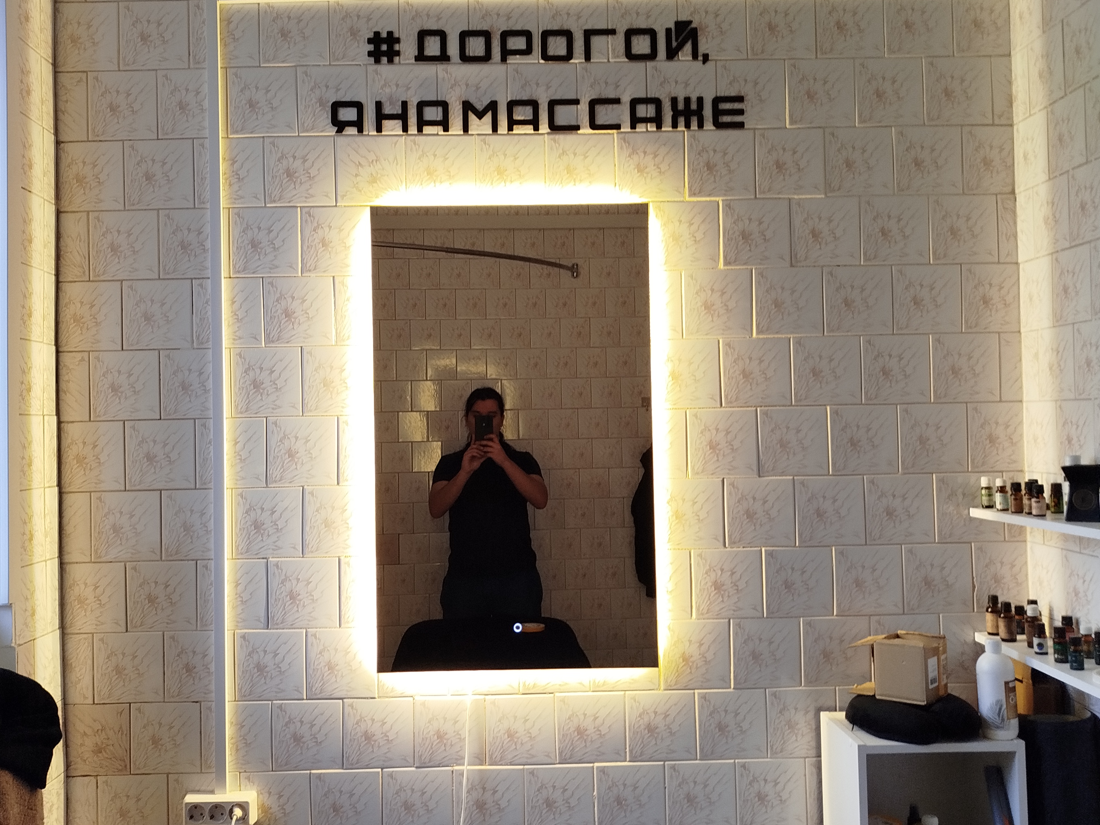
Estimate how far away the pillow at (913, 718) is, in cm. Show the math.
Edges: (845, 718), (981, 717)
Physical size ≈ 27.5 cm
Size in the image = √((981 - 845)² + (718 - 717)²) = 136 px
Focal length ≈ 1130 px
Distance = focal length × physical size / size in the image = 1130 × 27.5 / 136 = 228.5 cm
